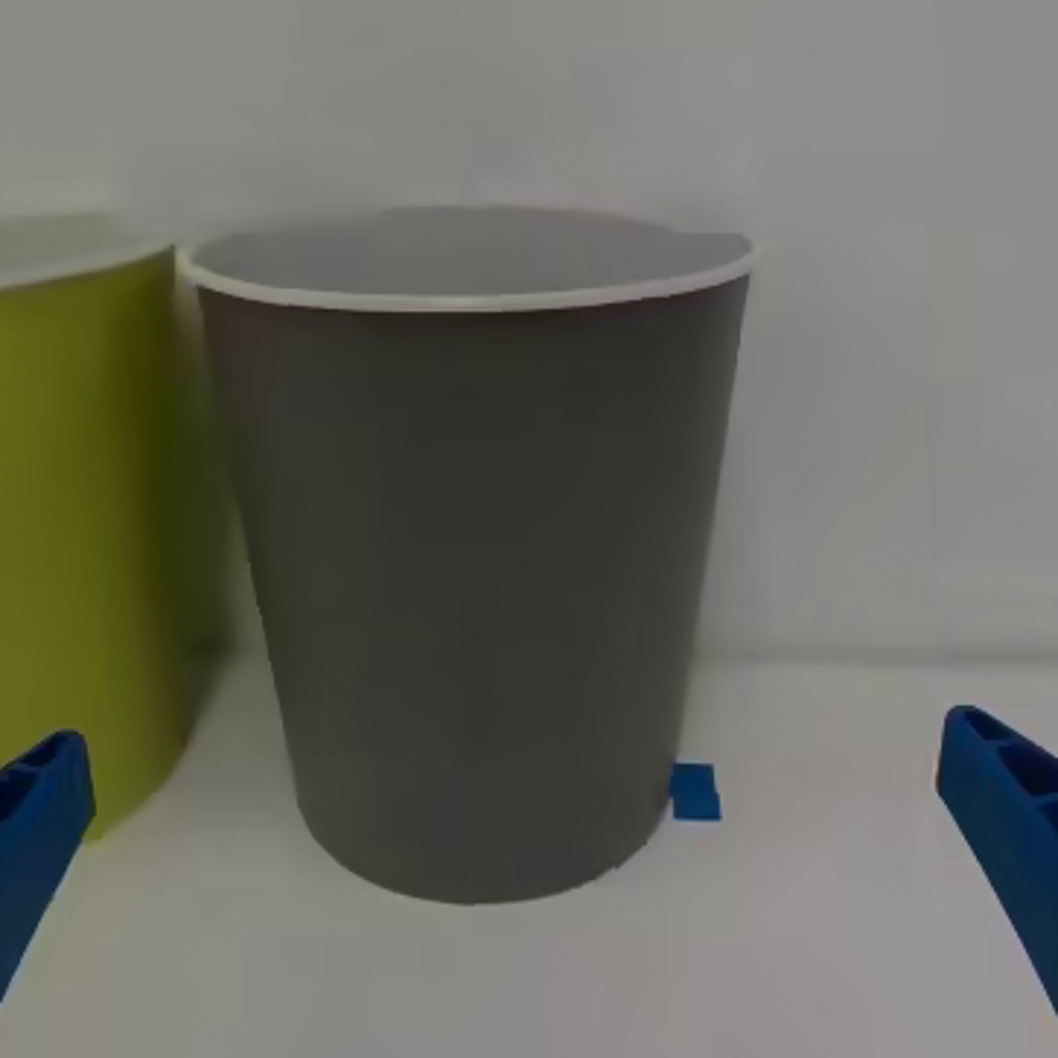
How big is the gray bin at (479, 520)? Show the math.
Physical span ≈ 28.2 cm
Edges: (466, 211), (466, 902)
Span in pixels = 902 - 211 = 691 px
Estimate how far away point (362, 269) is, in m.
0.491
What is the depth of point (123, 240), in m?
0.513
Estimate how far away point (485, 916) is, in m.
0.410
